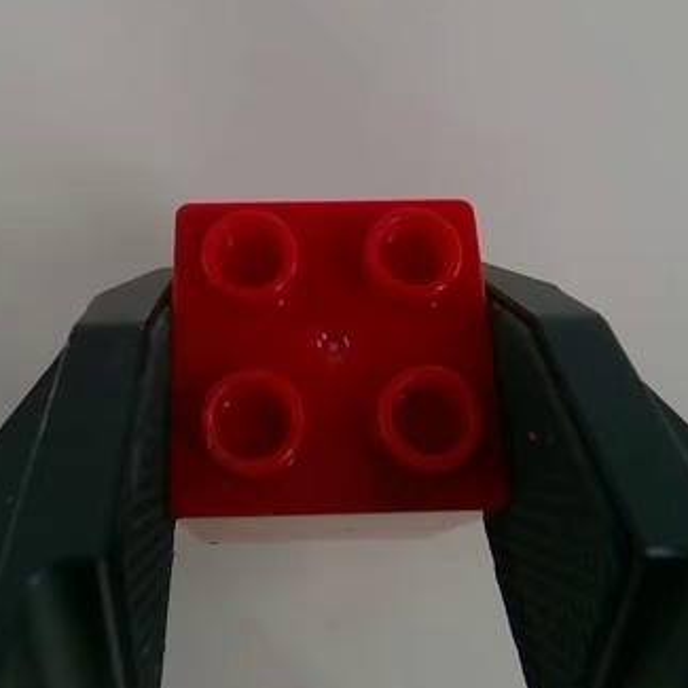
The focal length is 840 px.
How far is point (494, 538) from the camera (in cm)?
8.3
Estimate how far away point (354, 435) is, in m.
0.078
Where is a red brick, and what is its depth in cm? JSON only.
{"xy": [329, 358], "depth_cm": 8.1}
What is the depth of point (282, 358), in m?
0.081
